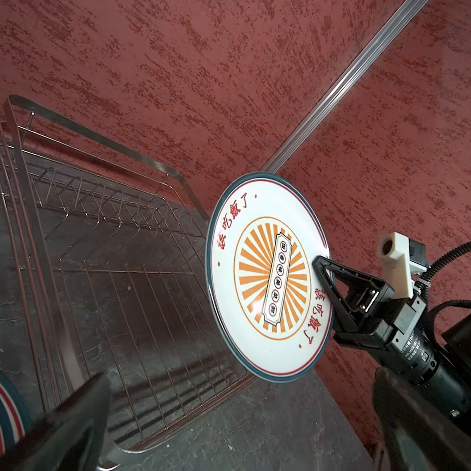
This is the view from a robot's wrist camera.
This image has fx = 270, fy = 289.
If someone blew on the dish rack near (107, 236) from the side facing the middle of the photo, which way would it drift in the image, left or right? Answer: left
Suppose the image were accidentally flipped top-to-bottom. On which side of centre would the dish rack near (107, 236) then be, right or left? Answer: left
